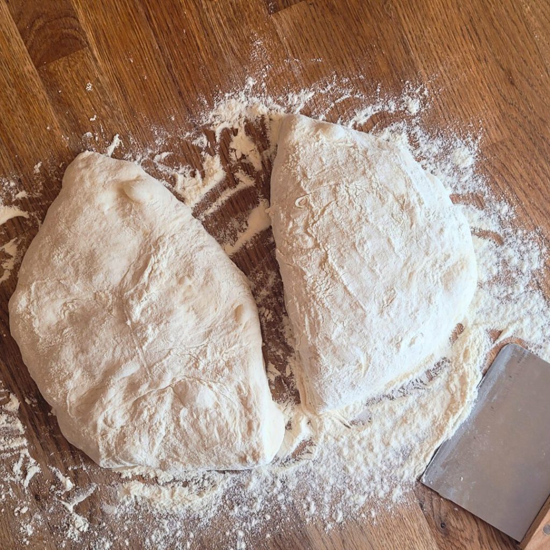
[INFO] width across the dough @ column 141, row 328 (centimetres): 19.8
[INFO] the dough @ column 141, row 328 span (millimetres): 280
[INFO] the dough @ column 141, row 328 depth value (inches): 22.7
